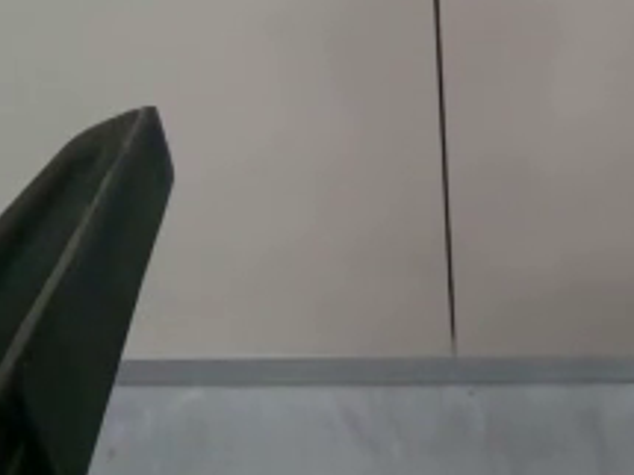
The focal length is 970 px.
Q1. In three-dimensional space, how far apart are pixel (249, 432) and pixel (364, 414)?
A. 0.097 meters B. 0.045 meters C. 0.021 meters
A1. A. 0.097 meters

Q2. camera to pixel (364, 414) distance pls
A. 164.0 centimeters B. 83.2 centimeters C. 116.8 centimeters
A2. B. 83.2 centimeters

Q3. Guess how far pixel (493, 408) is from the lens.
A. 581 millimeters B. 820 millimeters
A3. B. 820 millimeters

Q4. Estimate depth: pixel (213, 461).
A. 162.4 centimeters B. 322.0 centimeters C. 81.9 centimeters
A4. C. 81.9 centimeters

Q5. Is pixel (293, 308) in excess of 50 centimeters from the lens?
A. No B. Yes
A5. B. Yes

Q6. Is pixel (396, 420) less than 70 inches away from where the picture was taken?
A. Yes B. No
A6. A. Yes

